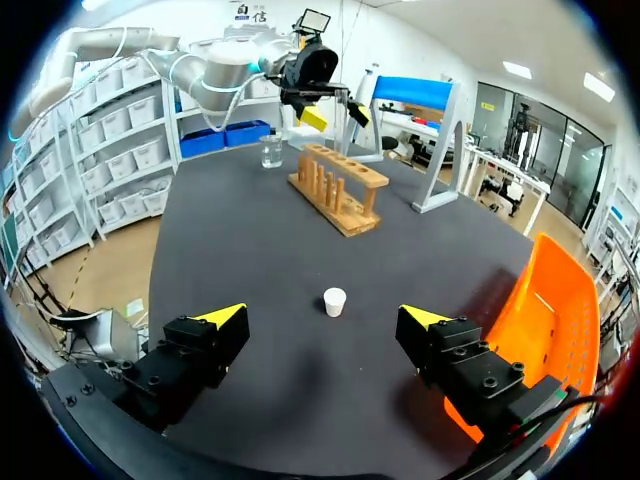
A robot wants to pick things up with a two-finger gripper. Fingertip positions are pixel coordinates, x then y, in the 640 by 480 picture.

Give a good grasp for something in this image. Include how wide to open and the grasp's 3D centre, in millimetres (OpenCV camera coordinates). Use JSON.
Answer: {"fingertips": [[314, 305], [354, 309]], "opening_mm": 42, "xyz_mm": [10, 77, 210]}

